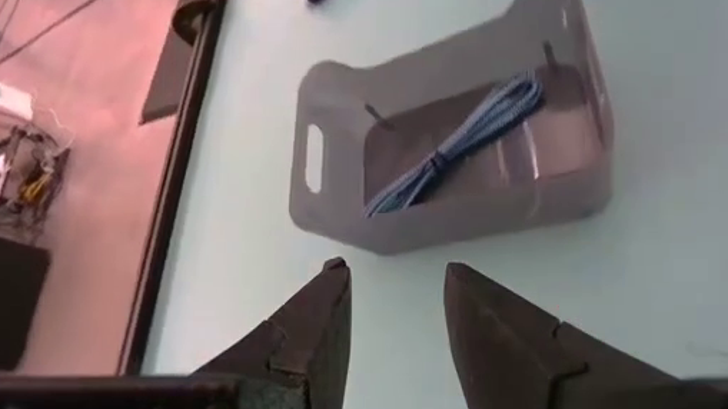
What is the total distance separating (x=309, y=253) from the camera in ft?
1.32

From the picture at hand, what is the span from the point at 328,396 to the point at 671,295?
262mm

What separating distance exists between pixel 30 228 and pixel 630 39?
11.285 ft

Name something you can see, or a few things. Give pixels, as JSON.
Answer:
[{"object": "blue cable", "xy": [458, 150]}]

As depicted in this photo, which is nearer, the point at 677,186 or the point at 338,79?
the point at 677,186

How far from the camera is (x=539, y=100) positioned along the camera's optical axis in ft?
1.11

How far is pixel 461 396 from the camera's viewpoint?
297 millimetres

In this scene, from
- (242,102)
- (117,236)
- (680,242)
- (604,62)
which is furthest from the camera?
(117,236)

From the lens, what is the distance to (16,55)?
4340mm

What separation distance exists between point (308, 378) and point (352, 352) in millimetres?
303

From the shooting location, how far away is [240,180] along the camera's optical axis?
488mm

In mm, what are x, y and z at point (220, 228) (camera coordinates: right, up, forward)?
(-148, -24, 476)

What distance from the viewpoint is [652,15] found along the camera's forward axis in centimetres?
33.1

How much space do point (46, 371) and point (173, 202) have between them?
2.27 m

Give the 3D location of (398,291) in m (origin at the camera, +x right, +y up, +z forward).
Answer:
(0.025, -0.065, 0.348)

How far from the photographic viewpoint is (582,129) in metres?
0.32

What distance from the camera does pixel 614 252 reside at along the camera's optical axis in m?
0.28

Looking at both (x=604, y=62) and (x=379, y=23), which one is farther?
(x=379, y=23)
